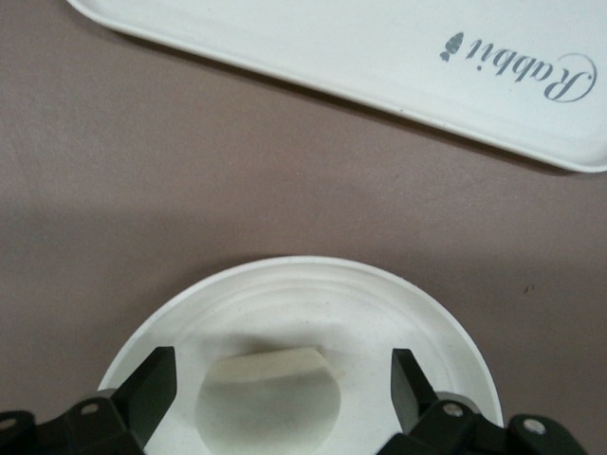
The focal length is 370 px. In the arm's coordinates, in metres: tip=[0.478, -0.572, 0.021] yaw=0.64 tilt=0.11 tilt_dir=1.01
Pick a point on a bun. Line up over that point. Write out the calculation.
Bun: at (270, 368)
Going straight down, the gripper lands at: (283, 370)
Offset right in the image ~ -0.005 m
Offset up in the image ~ 0.000 m
Image right, in the arm's axes = (cos(yaw), sin(yaw)) = (cos(0.64), sin(0.64)) = (0.802, 0.597)
Image up, in the arm's axes = (-sin(yaw), cos(yaw)) = (-0.597, 0.802)
Move = offset right * image right + offset up * image up = -0.005 * (0.802, 0.597) + 0.000 * (-0.597, 0.802) = (-0.004, -0.003) m
Goal = tip + move = (0.478, -0.572) + (-0.004, -0.003) = (0.474, -0.575) m
Distance to move = sqrt((-0.004)**2 + (-0.003)**2) = 0.005 m
Lined up to begin with (within 0.02 m)? 0.005 < 0.02, so yes
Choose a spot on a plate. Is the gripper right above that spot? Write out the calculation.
Plate: at (417, 314)
Going straight down, the gripper lands at: (283, 370)
Offset right in the image ~ 0.068 m
Offset up in the image ~ 0.019 m
Image right, in the arm's axes = (cos(yaw), sin(yaw)) = (cos(0.64), sin(0.64)) = (0.802, 0.597)
Image up, in the arm's axes = (-sin(yaw), cos(yaw)) = (-0.597, 0.802)
Move = offset right * image right + offset up * image up = 0.068 * (0.802, 0.597) + 0.019 * (-0.597, 0.802) = (0.043, 0.056) m
Goal = tip + move = (0.478, -0.572) + (0.043, 0.056) = (0.521, -0.516) m
Distance to move = sqrt(0.043**2 + 0.056**2) = 0.071 m
Lined up (within 0.02 m)? 0.071 >= 0.02, so no
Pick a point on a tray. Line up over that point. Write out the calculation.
Tray: at (379, 48)
Going straight down, the gripper lands at: (283, 370)
Offset right in the image ~ 0.052 m
Offset up in the image ~ 0.151 m
Image right, in the arm's axes = (cos(yaw), sin(yaw)) = (cos(0.64), sin(0.64)) = (0.802, 0.597)
Image up, in the arm's axes = (-sin(yaw), cos(yaw)) = (-0.597, 0.802)
Move = offset right * image right + offset up * image up = 0.052 * (0.802, 0.597) + 0.151 * (-0.597, 0.802) = (-0.048, 0.152) m
Goal = tip + move = (0.478, -0.572) + (-0.048, 0.152) = (0.430, -0.420) m
Distance to move = sqrt((-0.048)**2 + 0.152**2) = 0.159 m
Lined up to begin with (within 0.02 m)? 0.159 >= 0.02, so no
